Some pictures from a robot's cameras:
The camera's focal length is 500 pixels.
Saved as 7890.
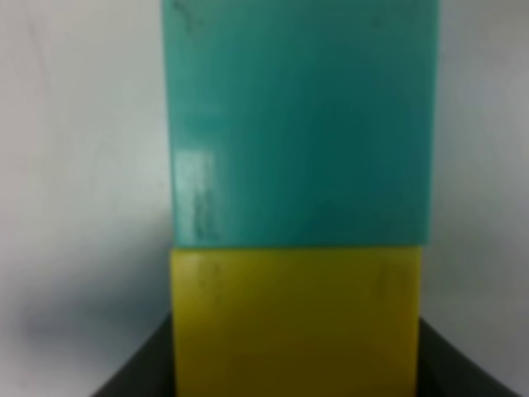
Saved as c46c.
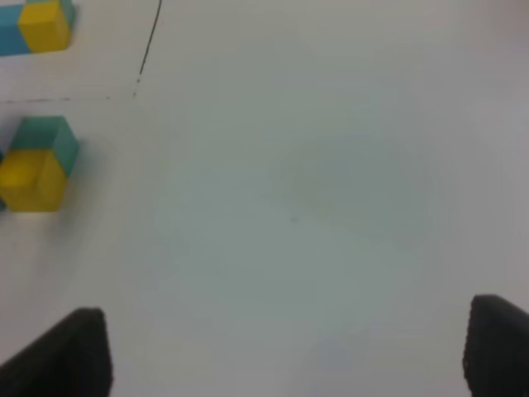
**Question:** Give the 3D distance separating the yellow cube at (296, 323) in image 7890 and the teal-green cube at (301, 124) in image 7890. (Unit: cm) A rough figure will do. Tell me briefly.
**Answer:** Roughly 3 cm in a straight line.

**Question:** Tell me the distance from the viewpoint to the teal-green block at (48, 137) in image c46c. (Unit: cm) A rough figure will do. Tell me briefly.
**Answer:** Estimated at 37 cm.

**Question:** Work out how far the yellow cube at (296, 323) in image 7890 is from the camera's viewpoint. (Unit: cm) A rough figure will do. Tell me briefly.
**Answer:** I'd estimate 9 cm.

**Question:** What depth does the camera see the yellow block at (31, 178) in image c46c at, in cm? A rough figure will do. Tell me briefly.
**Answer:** The camera is 35 cm from the yellow block at (31, 178) in image c46c.

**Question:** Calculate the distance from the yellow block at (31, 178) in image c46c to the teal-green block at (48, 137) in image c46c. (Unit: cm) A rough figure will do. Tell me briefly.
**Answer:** They're about 4 cm apart.

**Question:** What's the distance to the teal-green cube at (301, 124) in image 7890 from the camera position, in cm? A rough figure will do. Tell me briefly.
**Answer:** It's roughly 8 cm from the lens.

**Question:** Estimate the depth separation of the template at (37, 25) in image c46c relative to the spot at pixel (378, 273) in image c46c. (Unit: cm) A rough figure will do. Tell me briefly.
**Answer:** The template at (37, 25) in image c46c sits 14 cm further back.

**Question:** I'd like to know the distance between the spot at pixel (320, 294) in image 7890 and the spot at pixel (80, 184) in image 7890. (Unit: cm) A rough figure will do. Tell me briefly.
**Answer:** It's about 6 cm.

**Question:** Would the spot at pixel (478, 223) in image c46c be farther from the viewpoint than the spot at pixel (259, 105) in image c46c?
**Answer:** no

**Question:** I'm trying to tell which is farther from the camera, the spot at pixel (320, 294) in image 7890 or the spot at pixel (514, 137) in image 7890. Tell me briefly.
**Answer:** The spot at pixel (514, 137) in image 7890, it's more distant.

